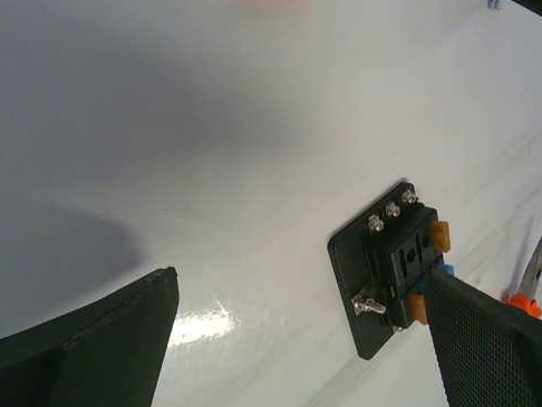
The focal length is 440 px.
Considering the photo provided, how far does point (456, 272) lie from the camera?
0.31 metres

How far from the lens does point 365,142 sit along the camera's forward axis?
22.1 cm

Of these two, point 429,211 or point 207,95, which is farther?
point 429,211

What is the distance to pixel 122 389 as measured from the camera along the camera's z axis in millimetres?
108

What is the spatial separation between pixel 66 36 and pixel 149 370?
0.330 feet

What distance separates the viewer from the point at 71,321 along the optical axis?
0.323 ft

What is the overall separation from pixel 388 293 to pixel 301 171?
8.9 centimetres

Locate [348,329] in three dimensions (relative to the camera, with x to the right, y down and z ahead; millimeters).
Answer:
(43, 70, 239)

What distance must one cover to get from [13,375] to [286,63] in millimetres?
148

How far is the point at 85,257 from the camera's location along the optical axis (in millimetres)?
146

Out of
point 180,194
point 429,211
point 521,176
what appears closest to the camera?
point 180,194

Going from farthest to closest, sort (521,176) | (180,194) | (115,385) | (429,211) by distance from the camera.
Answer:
(521,176) > (429,211) > (180,194) > (115,385)

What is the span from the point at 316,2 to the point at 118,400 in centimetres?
16.6

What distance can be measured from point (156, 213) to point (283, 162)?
0.197 feet

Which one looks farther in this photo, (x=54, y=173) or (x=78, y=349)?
(x=54, y=173)

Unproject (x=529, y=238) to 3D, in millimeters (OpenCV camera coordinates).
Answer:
(241, 32, 388)

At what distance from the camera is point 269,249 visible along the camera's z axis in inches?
7.61

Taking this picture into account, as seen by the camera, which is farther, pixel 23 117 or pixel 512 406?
pixel 23 117

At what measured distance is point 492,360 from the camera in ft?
0.30

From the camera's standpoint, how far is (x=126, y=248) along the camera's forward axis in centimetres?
15.4

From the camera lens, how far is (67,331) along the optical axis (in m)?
0.09

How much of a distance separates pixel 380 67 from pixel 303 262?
10.5 cm

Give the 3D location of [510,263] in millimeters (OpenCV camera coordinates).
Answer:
(212, 53, 370)
